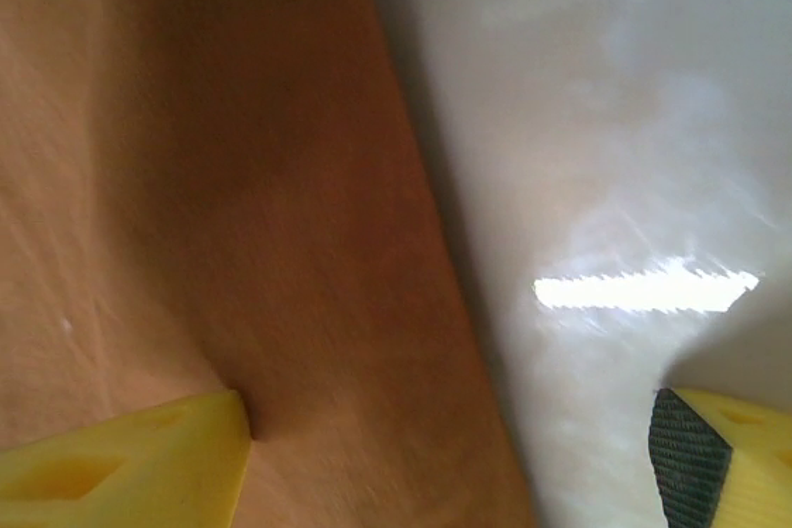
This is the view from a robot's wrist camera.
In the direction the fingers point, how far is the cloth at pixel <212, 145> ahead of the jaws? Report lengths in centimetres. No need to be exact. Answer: It's 2 centimetres.
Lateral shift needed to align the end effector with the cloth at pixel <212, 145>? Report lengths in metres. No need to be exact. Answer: Roughly 0.04 metres to the left for the cloth at pixel <212, 145>.
